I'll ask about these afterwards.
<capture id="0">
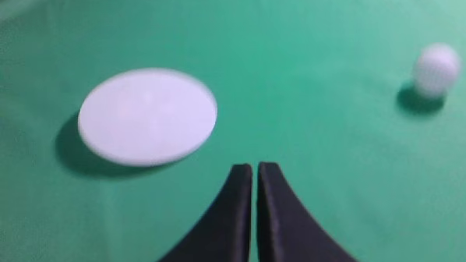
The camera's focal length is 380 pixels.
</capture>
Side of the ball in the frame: right.
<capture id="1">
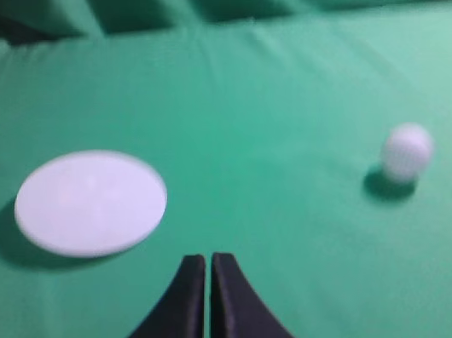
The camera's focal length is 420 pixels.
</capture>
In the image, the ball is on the right.
